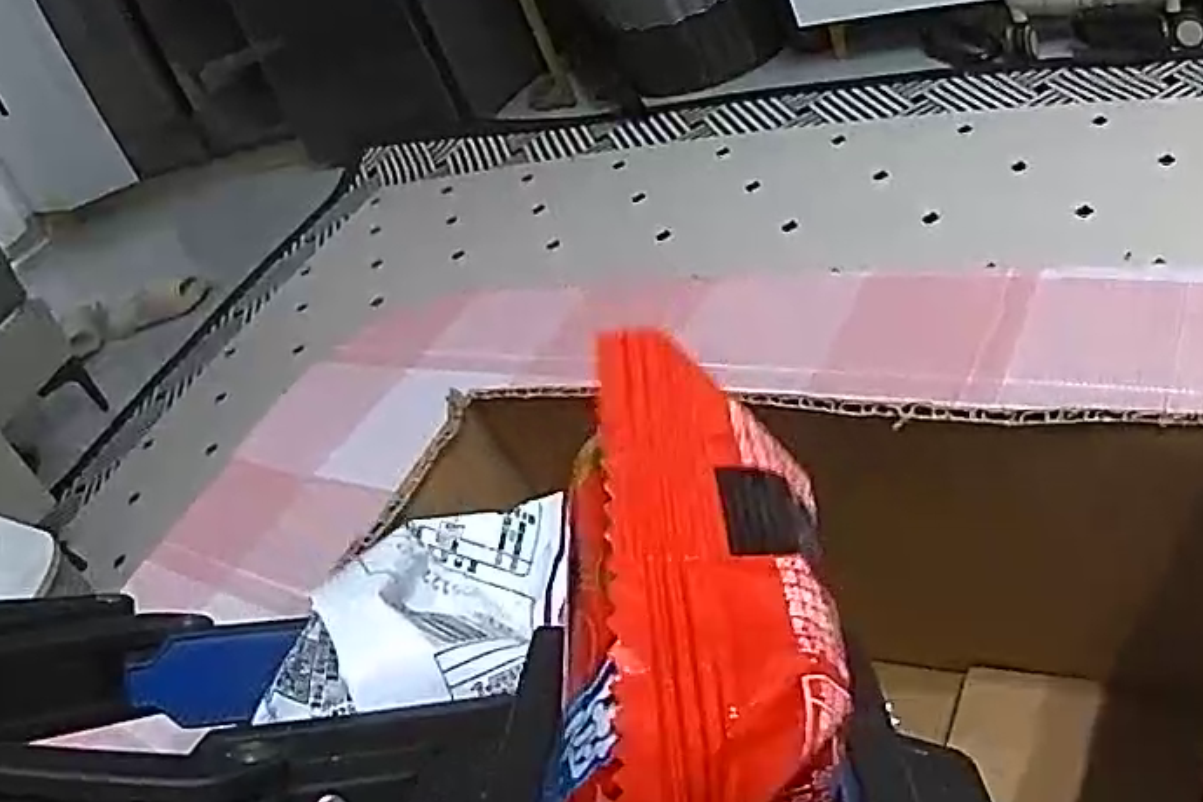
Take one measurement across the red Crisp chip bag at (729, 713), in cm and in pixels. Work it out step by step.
Physical size ≈ 2.1 cm
Endpoints: (612, 709), (844, 717)
Size in pixels = sqrt((844 - 612)^2 + (717 - 709)^2) = 232 px
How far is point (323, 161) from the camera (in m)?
2.233
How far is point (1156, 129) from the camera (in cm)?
129.7
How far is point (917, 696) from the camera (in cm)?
27.0
